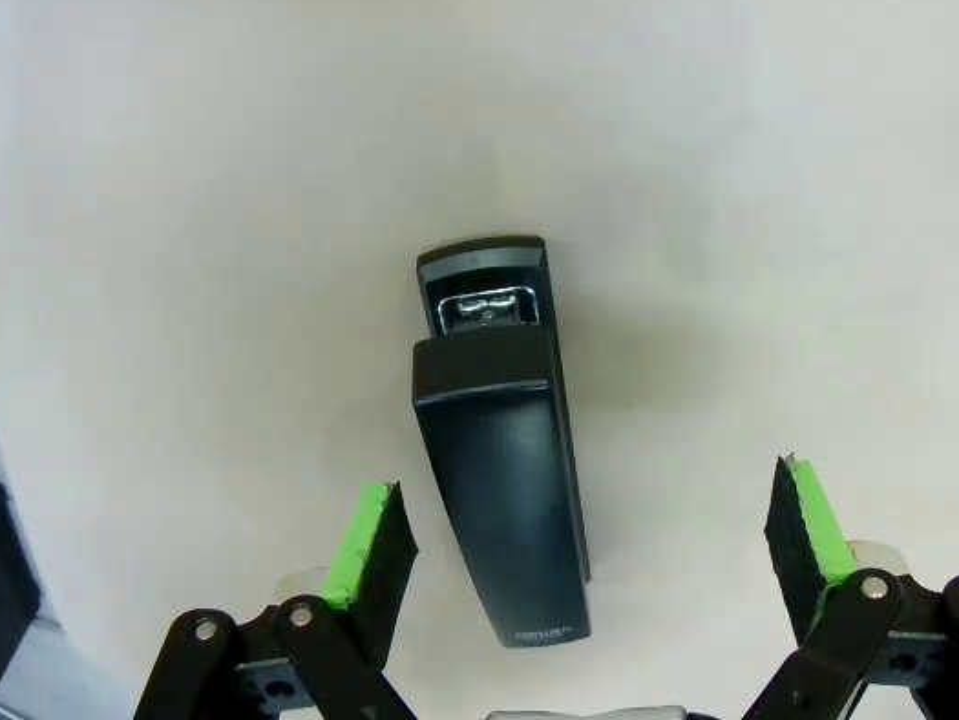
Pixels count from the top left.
From where the picture was taken, the stapler is about 5.3 in away.
Side to side, the width of the stapler is about 1.2 in.
